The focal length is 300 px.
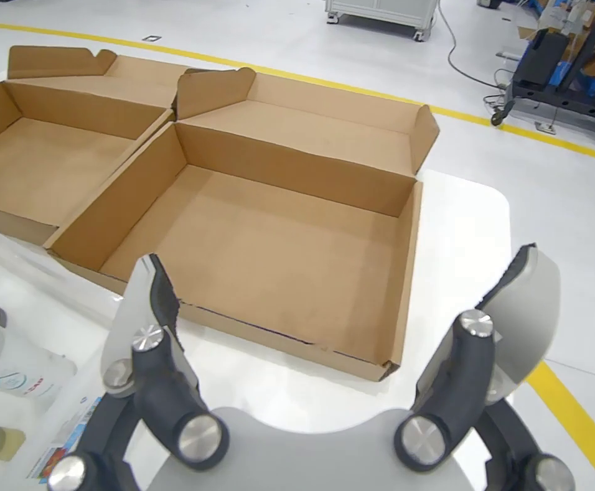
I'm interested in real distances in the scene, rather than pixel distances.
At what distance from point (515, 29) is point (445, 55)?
114.2cm

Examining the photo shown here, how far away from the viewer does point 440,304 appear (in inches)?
12.48

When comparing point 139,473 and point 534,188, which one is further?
point 534,188

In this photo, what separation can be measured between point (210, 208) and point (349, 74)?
6.133 feet

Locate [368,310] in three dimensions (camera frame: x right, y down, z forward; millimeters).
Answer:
(73, 68, 313)

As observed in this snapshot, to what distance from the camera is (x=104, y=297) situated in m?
0.330

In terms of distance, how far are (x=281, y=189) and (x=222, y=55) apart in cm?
211.9

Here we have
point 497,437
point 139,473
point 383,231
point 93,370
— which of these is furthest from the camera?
point 383,231

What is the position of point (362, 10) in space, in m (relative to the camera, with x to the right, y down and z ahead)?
(0.484, -1.822, 2.135)

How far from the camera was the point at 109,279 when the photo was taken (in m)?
0.291

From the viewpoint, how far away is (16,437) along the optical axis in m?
0.255

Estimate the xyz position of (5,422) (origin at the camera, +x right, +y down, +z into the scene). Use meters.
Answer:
(-0.257, 0.156, 0.263)

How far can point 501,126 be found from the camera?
1.491 metres

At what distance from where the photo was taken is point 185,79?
391 millimetres

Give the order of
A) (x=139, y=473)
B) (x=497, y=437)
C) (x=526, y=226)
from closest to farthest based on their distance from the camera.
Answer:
(x=497, y=437) < (x=139, y=473) < (x=526, y=226)

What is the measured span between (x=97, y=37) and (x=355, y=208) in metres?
2.941

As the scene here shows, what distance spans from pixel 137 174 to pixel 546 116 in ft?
7.053

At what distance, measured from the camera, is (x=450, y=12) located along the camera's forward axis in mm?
2615

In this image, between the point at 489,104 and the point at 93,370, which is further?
the point at 489,104

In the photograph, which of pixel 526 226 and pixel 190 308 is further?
pixel 526 226

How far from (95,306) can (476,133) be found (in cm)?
173.0

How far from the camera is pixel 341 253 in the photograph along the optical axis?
354 millimetres

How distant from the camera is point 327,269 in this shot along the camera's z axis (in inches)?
13.47
